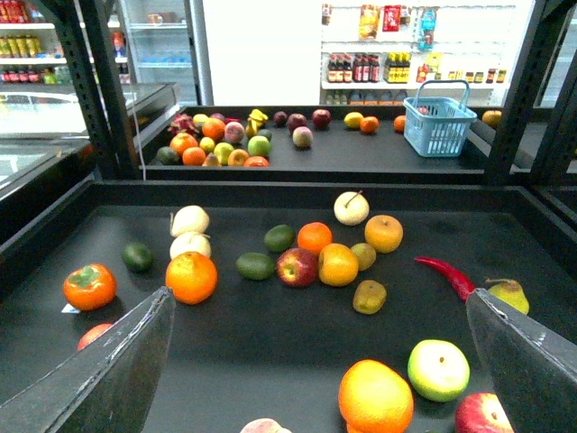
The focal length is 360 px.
how much do we translate the arm in the plane at right angles to the fingers to target the big orange fruit near (375, 397)
No need to be exact. Answer: 0.10 m to the right, 0.35 m down.
camera to the big orange fruit near (375, 397) distance pls
No need to be exact. Answer: Approx. 0.45 m.
